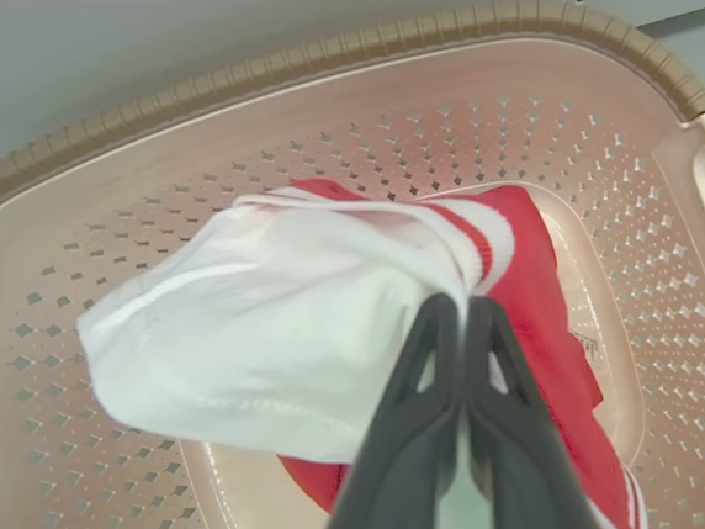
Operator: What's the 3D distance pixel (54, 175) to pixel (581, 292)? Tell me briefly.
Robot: Around 21.2 centimeters.
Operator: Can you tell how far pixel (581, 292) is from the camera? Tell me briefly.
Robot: It's roughly 25.4 centimeters from the lens.
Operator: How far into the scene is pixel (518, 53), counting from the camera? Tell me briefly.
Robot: It's about 20.3 centimeters away.
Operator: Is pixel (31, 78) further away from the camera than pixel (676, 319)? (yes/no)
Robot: Yes.
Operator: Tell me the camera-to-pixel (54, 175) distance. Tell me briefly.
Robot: The camera is 23.6 centimeters from pixel (54, 175).
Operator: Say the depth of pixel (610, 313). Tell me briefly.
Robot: I'd estimate 23.5 centimeters.
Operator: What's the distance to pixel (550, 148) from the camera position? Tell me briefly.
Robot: That's 23.0 centimeters.
